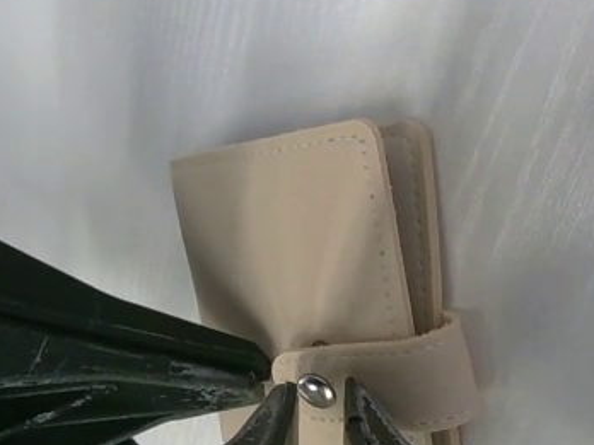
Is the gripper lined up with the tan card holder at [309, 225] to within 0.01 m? No
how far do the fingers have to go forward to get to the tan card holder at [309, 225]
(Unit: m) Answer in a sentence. Moving straight along its axis, the tool tip reaches the level of the tan card holder at [309, 225] after 0.030 m.
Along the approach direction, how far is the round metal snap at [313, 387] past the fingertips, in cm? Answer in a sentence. Counting only the direction the gripper points, the round metal snap at [313, 387] is ahead of the jaw tips by 0.5 cm.
